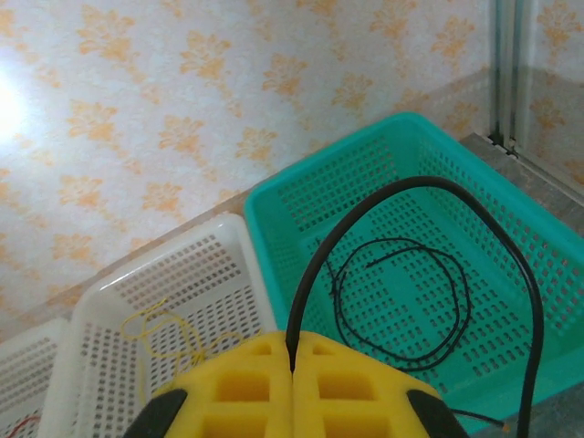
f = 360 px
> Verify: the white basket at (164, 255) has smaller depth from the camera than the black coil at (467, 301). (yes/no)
No.
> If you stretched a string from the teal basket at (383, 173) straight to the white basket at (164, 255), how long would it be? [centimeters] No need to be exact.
About 33 centimeters.
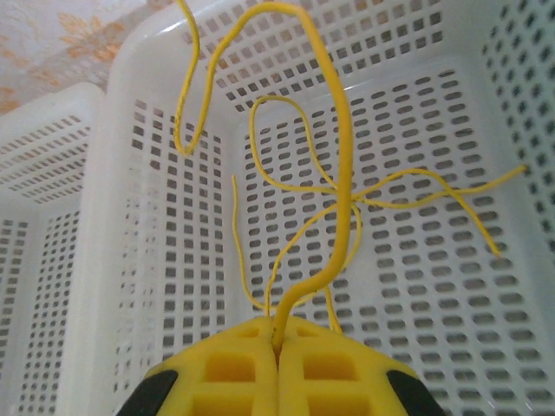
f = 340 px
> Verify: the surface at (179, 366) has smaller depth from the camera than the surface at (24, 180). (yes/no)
Yes.
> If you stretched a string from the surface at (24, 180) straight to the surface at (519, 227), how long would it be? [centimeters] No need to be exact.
About 43 centimeters.
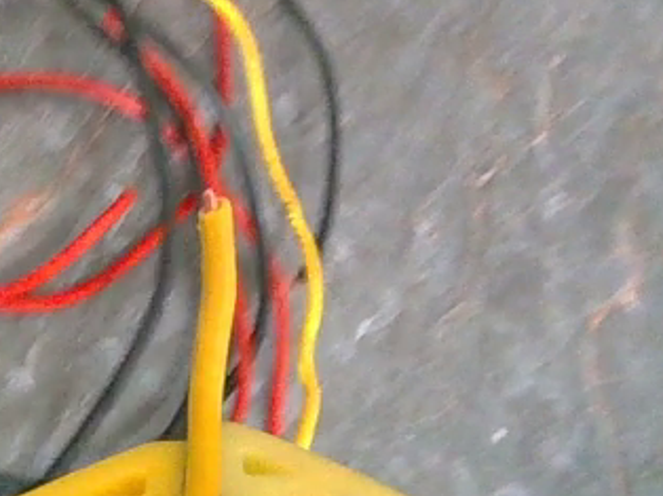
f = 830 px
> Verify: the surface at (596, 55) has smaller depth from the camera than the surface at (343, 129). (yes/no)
No.
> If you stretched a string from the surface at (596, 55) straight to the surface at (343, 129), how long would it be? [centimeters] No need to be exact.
About 17 centimeters.
